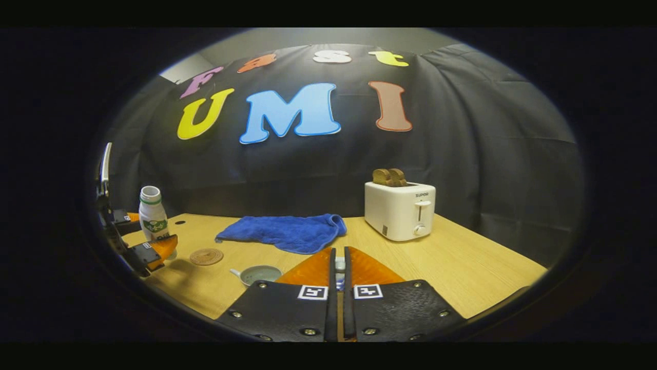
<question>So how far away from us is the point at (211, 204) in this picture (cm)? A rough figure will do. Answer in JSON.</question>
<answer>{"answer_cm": 65}</answer>
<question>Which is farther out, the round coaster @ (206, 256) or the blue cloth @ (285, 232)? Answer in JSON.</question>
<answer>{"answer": "blue cloth"}</answer>
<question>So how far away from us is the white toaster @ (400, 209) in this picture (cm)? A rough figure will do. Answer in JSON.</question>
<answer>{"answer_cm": 32}</answer>
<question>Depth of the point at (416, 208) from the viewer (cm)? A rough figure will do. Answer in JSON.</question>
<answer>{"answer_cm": 31}</answer>
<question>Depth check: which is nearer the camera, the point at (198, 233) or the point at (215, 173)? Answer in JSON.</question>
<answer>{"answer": "point at (198, 233)"}</answer>
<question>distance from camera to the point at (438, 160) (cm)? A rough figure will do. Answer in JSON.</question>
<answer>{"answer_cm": 51}</answer>
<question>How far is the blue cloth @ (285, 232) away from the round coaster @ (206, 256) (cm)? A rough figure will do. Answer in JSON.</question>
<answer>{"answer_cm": 23}</answer>
